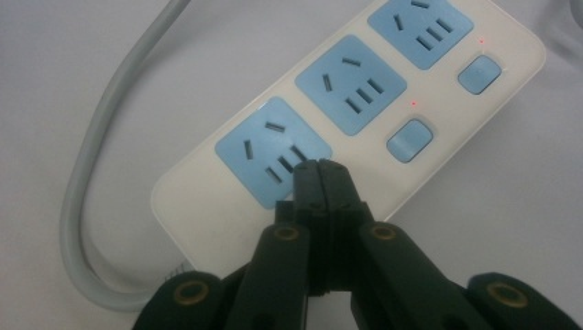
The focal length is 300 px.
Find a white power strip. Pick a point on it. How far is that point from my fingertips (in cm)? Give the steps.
Where the fingertips would meet: pixel (314, 182), depth ≈ 11.2 cm
White power strip: pixel (385, 99), depth ≈ 12.0 cm
Forward = object depth - fingertip depth = 12.0 - 11.2 = 0.8 cm
Right of the fingertips ≈ 2.9 cm
Down from the fingertips ≈ -3.3 cm
Total distance = √(forward² + right² + down²) = √(0.8² + 2.9² + (-3.3)²) = 4.5 cm
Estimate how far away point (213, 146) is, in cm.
11.8
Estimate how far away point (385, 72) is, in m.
0.123
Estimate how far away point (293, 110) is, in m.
0.120
